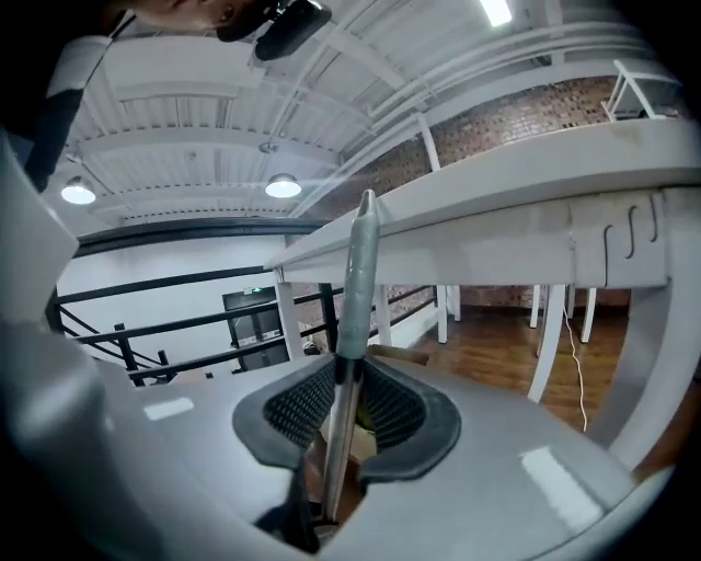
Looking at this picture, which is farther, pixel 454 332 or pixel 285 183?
pixel 285 183

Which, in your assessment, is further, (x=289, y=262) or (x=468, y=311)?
(x=468, y=311)

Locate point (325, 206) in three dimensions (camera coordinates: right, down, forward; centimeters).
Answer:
(-49.0, -137.3, 298.6)

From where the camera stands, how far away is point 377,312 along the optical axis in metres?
0.832

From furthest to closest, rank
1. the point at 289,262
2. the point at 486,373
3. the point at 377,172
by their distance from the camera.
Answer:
the point at 377,172
the point at 486,373
the point at 289,262

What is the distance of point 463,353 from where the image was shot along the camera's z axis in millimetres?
924

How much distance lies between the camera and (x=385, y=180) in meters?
1.937

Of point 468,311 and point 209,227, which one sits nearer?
point 209,227

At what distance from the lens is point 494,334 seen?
39.34 inches

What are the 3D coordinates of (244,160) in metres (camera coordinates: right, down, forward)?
(-1.750, -1.938, 2.097)

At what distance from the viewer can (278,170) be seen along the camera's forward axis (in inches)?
99.66

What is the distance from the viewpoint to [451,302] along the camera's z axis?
140.9 centimetres

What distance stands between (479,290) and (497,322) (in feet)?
1.291

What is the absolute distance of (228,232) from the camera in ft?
1.820

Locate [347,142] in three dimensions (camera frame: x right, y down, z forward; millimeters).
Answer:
(-57, -2016, 2059)

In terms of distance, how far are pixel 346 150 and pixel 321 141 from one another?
42.5 centimetres

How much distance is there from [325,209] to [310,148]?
1126mm

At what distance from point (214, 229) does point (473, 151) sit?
2019 millimetres

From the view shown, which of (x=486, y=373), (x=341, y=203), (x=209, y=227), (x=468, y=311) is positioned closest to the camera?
(x=209, y=227)

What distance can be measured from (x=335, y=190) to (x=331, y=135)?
94.5 centimetres

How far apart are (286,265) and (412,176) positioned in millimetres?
1884

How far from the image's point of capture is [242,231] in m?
0.584

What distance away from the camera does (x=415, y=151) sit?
155.2cm
